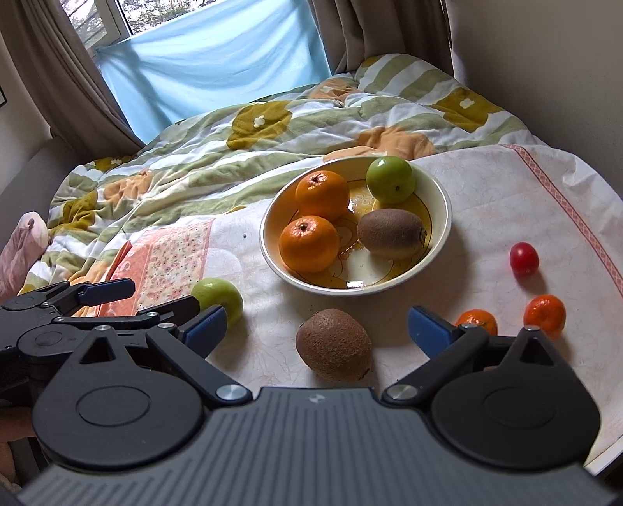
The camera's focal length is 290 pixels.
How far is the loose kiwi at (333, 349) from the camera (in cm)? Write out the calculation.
Actual size ≈ 5.2 cm
Endpoints: (312, 371), (360, 323)
Apparent size = √((360 − 312)² + (371 − 323)²) = 68 px
Depth = focal length × actual size / apparent size = 290 × 5.2 / 68 = 22.2 cm
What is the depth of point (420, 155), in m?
0.669
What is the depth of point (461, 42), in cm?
97.9
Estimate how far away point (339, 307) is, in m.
0.265
